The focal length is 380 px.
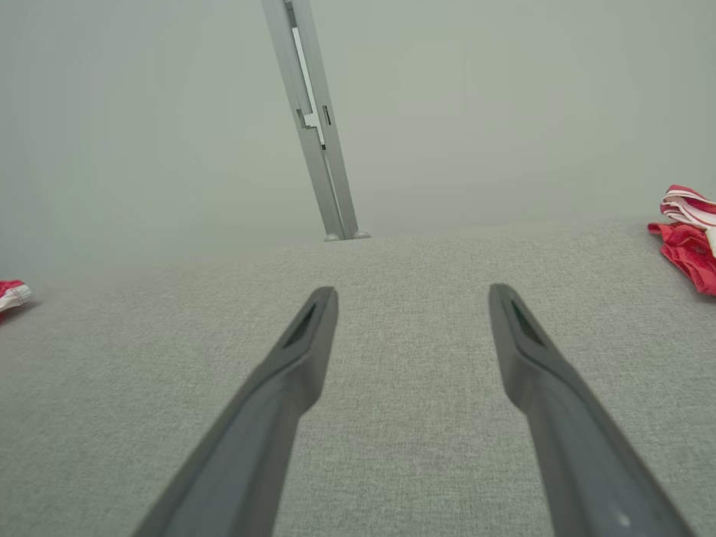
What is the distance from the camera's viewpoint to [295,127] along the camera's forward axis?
2.498 ft

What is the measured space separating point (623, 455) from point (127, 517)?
264mm

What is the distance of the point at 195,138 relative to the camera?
2.639 feet

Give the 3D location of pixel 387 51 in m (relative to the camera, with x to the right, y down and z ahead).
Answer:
(0.053, -0.384, 0.662)

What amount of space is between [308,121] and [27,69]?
0.578m

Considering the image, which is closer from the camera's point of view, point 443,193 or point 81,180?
point 443,193

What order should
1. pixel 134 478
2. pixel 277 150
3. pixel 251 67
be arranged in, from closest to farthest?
1. pixel 134 478
2. pixel 251 67
3. pixel 277 150

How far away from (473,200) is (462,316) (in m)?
0.526

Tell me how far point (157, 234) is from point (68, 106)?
307 millimetres

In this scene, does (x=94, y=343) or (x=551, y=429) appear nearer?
(x=551, y=429)

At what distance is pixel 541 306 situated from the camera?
0.959ft

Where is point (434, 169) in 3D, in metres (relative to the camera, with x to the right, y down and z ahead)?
(0.155, -0.199, 0.750)

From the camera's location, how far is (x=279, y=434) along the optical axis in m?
0.071

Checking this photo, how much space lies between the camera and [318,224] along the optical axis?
2.824ft

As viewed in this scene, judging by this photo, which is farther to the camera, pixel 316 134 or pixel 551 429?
pixel 316 134

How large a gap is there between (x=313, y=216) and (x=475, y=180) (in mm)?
358

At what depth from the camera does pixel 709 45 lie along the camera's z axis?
562 millimetres

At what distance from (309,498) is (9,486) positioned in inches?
8.35

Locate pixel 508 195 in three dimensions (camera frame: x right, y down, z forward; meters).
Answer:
(0.311, -0.150, 0.749)

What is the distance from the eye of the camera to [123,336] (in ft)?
1.261

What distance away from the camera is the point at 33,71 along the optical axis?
2.586 feet

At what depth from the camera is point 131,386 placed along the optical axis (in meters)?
0.315

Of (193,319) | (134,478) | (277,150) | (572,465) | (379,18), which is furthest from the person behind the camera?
(277,150)
